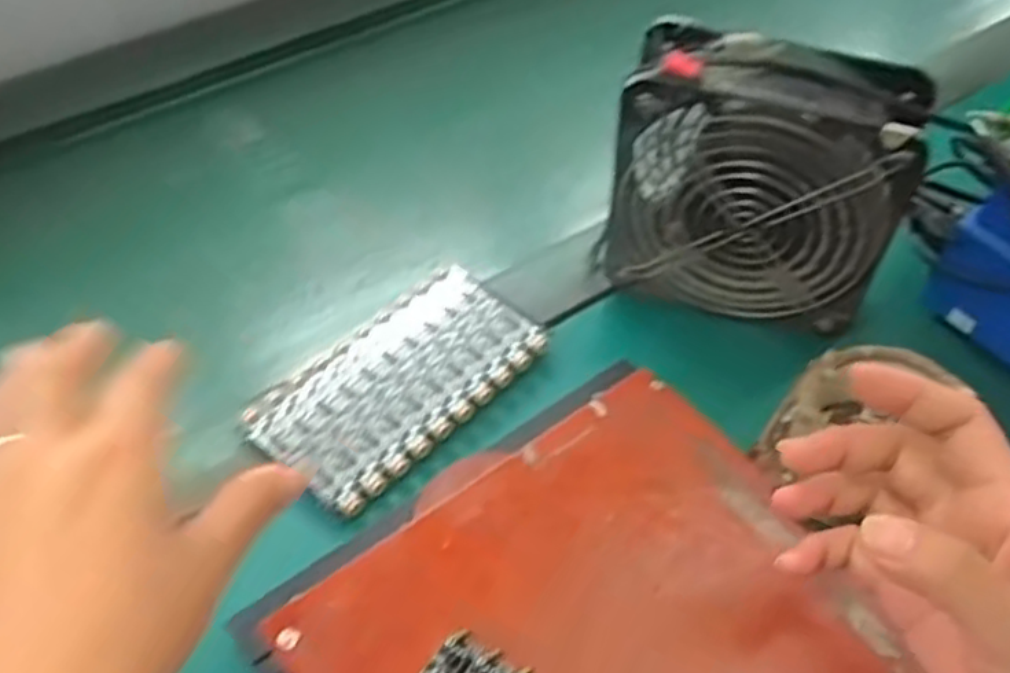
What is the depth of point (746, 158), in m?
0.452
